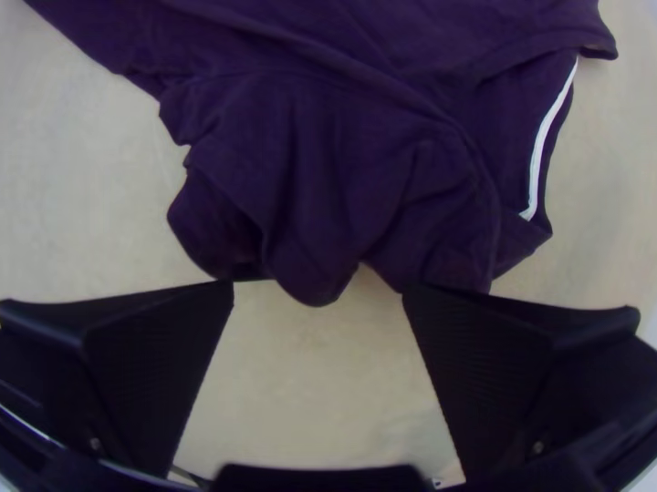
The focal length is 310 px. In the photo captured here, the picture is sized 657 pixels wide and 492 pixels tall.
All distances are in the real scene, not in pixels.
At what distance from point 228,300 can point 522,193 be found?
0.181m

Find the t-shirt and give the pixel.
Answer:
[338, 172]

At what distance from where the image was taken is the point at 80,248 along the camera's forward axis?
160 mm

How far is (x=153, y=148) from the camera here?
0.493ft

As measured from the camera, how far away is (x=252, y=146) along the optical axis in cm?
11.2

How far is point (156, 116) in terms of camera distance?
146 millimetres

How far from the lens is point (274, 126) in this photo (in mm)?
114

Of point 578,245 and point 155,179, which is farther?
point 578,245

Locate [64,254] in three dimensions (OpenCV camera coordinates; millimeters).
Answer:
(-181, 13, 159)

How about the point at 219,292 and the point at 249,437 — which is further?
the point at 249,437

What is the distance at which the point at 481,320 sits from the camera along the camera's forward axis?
0.067 metres

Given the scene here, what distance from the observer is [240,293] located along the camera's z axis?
177 mm

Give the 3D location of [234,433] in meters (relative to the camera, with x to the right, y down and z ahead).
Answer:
(-0.072, 0.150, 0.207)

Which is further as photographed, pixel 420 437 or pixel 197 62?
pixel 420 437

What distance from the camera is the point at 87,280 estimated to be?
0.544 feet

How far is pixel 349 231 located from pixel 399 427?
19.2 centimetres

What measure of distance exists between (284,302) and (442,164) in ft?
0.380

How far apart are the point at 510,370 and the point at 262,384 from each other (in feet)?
0.577
